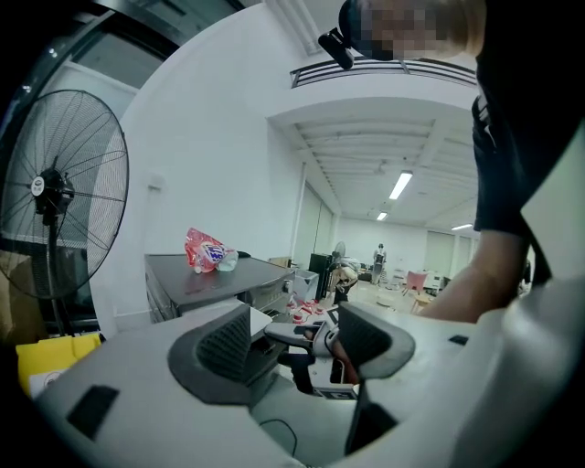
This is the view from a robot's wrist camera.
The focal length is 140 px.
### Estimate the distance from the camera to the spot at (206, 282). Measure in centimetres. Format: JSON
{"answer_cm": 38.2}

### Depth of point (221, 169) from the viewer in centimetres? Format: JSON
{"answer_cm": 105.6}

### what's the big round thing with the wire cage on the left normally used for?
It's a fan, used to move air around and cool people or a room.

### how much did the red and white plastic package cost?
I can't tell its price from the photo.

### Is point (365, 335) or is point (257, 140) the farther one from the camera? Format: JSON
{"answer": "point (257, 140)"}

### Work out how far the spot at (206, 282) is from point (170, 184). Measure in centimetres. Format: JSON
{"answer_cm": 82.2}

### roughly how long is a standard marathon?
About 42.2 km

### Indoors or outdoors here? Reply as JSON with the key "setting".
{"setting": "indoors"}

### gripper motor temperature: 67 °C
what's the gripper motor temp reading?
67 °C

